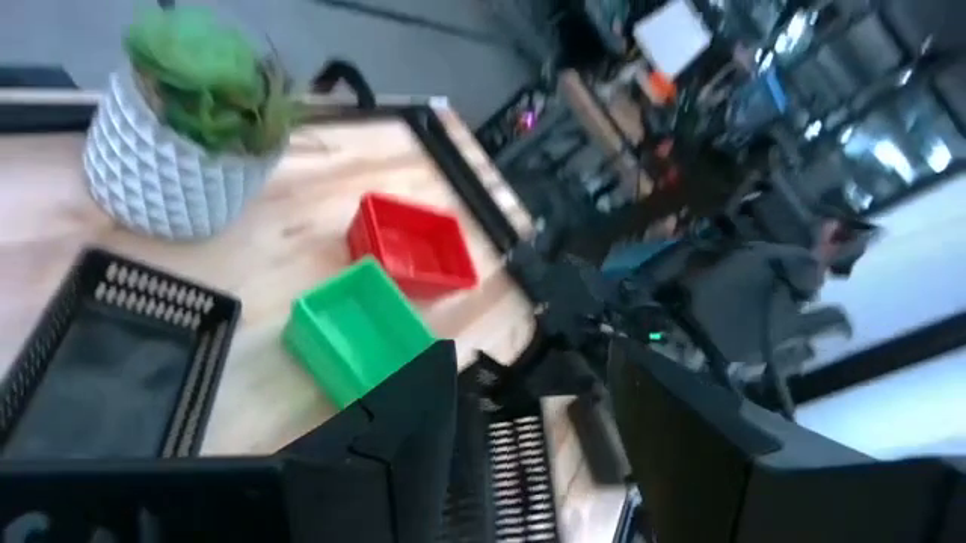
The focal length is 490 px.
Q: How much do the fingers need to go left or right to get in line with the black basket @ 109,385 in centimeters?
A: Left: 29.2 centimetres.
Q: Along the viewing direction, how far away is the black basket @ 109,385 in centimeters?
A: 35.9 centimetres.
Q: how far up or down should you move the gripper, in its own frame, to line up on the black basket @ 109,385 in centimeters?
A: Down: 14.3 centimetres.
